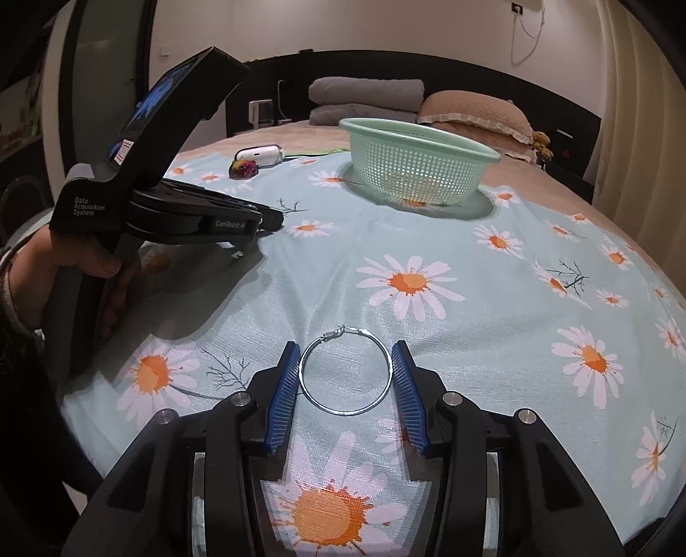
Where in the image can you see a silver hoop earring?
[345, 371]

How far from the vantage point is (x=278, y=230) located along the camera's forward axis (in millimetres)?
204

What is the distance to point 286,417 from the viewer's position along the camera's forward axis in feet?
0.266

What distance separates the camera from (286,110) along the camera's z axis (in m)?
1.674

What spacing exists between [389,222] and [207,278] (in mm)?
157

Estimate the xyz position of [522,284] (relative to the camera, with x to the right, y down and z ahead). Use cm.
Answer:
(13.7, 0.0, 16.6)

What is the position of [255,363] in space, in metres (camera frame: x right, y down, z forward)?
(-0.039, 0.036, 0.111)

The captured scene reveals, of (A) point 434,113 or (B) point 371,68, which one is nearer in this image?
(A) point 434,113

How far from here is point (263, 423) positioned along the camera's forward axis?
6.5 centimetres

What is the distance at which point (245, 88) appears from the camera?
1664 mm

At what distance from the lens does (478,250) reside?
20.2 cm

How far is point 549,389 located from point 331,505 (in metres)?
0.111

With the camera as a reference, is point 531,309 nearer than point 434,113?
Yes

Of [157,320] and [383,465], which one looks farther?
[157,320]

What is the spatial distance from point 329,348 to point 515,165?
1018mm

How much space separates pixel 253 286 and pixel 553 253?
28.2 centimetres

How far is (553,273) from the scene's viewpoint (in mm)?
185

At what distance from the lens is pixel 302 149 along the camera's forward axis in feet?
1.656
